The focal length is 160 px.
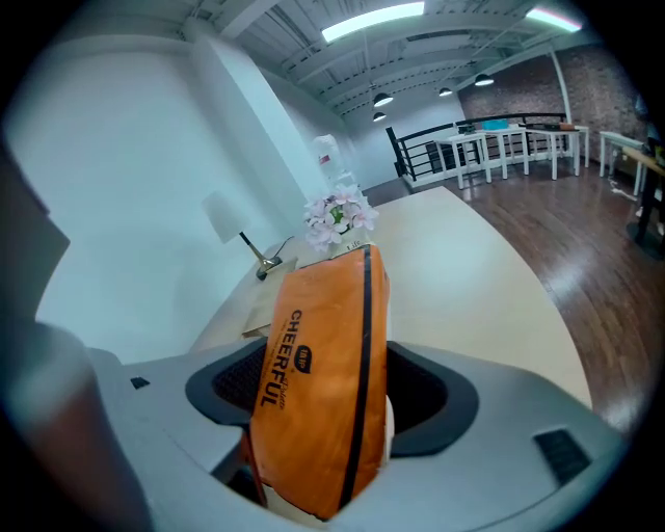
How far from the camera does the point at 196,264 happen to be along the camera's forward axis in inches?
23.25

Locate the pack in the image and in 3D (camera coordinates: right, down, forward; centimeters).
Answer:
(321,311), at (-0.6, 3.0, 10.1)

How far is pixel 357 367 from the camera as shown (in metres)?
0.075

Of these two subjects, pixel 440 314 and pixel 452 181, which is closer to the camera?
pixel 440 314

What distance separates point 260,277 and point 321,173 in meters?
1.310

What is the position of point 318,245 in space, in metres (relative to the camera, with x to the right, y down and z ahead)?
(-0.028, -0.048, 0.379)

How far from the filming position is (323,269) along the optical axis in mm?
120

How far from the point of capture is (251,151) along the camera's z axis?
0.883 m

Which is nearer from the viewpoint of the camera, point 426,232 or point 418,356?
point 418,356

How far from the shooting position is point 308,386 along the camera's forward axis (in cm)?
7.6

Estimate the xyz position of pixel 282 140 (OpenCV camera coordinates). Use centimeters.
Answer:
(-34.2, -89.0, 92.2)

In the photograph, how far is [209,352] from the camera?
0.068 metres

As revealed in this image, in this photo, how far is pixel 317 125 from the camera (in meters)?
2.922

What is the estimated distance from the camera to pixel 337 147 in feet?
4.596

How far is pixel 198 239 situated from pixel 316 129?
11.857 ft

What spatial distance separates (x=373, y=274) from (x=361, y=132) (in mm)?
5834

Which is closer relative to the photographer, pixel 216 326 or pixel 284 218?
pixel 216 326

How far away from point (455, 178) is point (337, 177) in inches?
88.05
